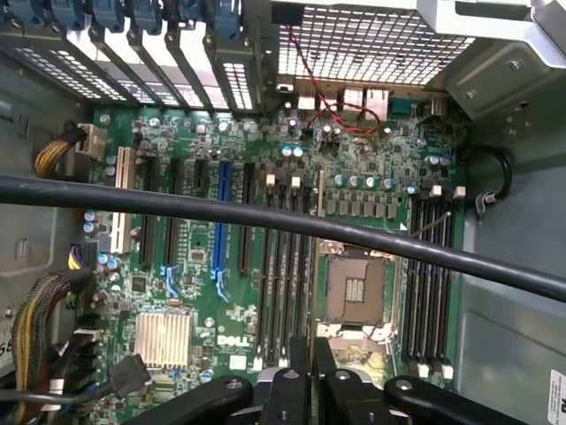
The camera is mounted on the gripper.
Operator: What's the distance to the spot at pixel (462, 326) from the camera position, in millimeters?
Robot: Approximately 293mm
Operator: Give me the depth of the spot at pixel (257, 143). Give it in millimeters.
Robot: Approximately 299mm
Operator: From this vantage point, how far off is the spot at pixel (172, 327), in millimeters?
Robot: Approximately 288mm
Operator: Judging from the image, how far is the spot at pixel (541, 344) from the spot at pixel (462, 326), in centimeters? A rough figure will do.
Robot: Approximately 9cm
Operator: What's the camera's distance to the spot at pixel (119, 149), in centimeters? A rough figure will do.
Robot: Approximately 28cm
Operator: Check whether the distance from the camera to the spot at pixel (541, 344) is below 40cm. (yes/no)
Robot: Yes
